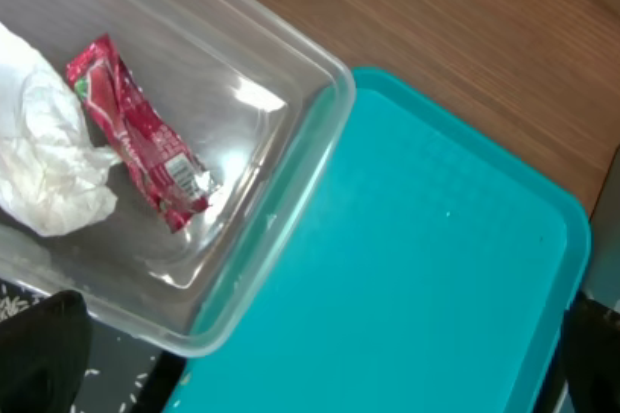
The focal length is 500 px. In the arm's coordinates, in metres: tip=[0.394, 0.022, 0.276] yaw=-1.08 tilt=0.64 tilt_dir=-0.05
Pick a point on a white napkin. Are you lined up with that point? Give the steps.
White napkin: pixel (0, 134)
Going straight down, the gripper lands at: (188, 220)
Error right in the image ~ -0.111 m
Error up in the image ~ 0.054 m
Image right, in the arm's axes = (cos(yaw), sin(yaw)) = (cos(-1.08), sin(-1.08)) = (0.471, -0.882)
Image up, in the arm's axes = (-sin(yaw), cos(yaw)) = (0.882, 0.471)
Move = error right * image right + error up * image up = -0.111 * (0.471, -0.882) + 0.054 * (0.882, 0.471) = (-0.005, 0.123) m
Target = tip + move = (0.394, 0.022) + (-0.005, 0.123) = (0.389, 0.145) m
Distance to move = sqrt((-0.005)**2 + 0.123**2) = 0.123 m
Lined up (within 0.02 m)? 0.123 >= 0.02, so no
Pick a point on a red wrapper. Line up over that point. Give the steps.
Red wrapper: pixel (169, 175)
Going straight down, the gripper lands at: (188, 220)
Error right in the image ~ -0.015 m
Error up in the image ~ 0.031 m
Image right, in the arm's axes = (cos(yaw), sin(yaw)) = (cos(-1.08), sin(-1.08)) = (0.471, -0.882)
Image up, in the arm's axes = (-sin(yaw), cos(yaw)) = (0.882, 0.471)
Move = error right * image right + error up * image up = -0.015 * (0.471, -0.882) + 0.031 * (0.882, 0.471) = (0.020, 0.028) m
Target = tip + move = (0.394, 0.022) + (0.020, 0.028) = (0.414, 0.050) m
Distance to move = sqrt(0.020**2 + 0.028**2) = 0.034 m
Lined up before moving (within 0.02 m)? 0.034 >= 0.02, so no
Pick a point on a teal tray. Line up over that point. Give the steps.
Teal tray: pixel (403, 319)
Going straight down, the gripper lands at: (188, 220)
Error right in the image ~ 0.174 m
Error up in the image ~ -0.085 m
Image right, in the arm's axes = (cos(yaw), sin(yaw)) = (cos(-1.08), sin(-1.08)) = (0.471, -0.882)
Image up, in the arm's axes = (-sin(yaw), cos(yaw)) = (0.882, 0.471)
Move = error right * image right + error up * image up = 0.174 * (0.471, -0.882) + (-0.085) * (0.882, 0.471) = (0.007, -0.194) m
Target = tip + move = (0.394, 0.022) + (0.007, -0.194) = (0.401, -0.172) m
Distance to move = sqrt(0.007**2 + (-0.194)**2) = 0.194 m
Lined up before moving (within 0.02 m)? 0.194 >= 0.02, so no
